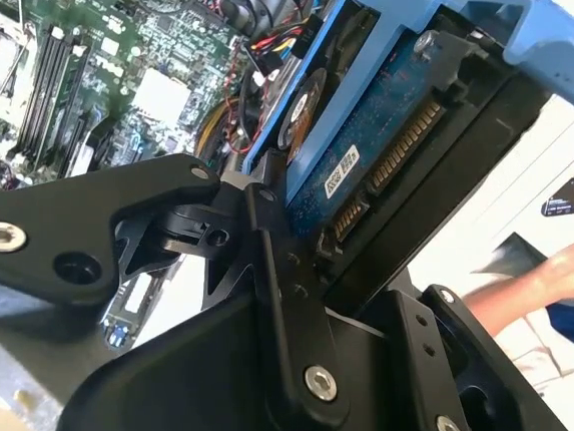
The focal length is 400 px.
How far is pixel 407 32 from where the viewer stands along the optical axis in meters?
0.11

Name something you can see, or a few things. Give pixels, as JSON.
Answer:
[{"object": "disk", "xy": [321, 106]}]

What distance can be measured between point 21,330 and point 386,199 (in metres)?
0.08

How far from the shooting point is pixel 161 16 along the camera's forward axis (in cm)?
35.4

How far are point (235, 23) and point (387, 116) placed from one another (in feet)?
1.01

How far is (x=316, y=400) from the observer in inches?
2.46

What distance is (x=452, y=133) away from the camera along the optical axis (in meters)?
0.09

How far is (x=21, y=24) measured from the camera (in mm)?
354

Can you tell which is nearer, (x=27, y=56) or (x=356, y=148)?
(x=356, y=148)

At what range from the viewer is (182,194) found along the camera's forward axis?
9.9cm

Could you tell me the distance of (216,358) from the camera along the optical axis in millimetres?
69

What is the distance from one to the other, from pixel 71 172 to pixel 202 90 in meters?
0.14

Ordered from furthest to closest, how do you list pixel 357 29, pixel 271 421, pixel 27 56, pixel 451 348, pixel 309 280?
pixel 27 56
pixel 357 29
pixel 451 348
pixel 309 280
pixel 271 421

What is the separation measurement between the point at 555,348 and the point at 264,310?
74.0 cm

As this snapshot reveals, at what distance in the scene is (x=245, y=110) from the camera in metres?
0.34

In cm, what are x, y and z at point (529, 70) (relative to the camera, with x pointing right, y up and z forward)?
(4.8, 2.9, 7.6)

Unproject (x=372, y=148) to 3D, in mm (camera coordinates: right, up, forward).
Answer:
(22, 18, 104)

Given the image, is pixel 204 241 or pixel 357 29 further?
pixel 357 29
